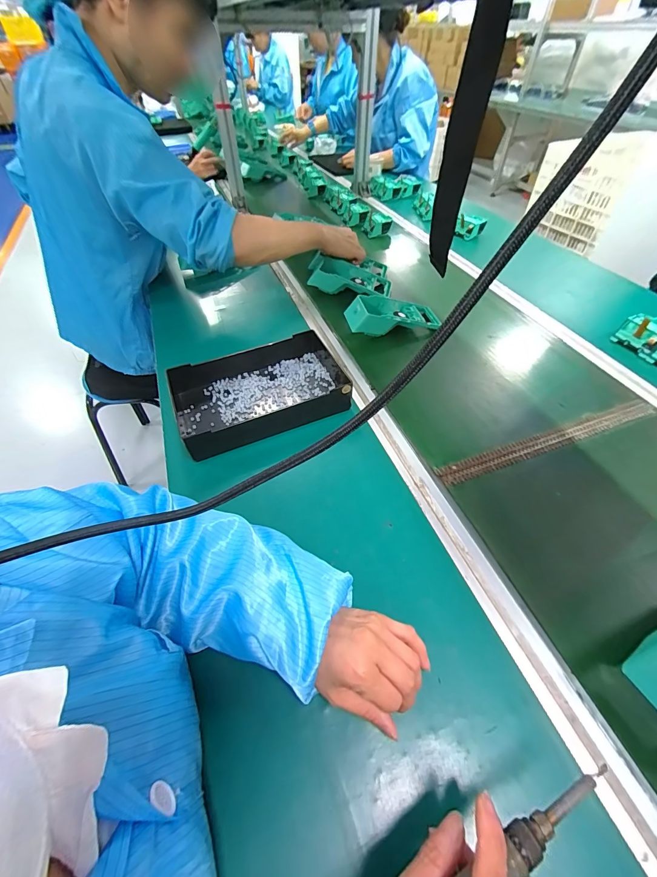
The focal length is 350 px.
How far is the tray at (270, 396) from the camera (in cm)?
56.3
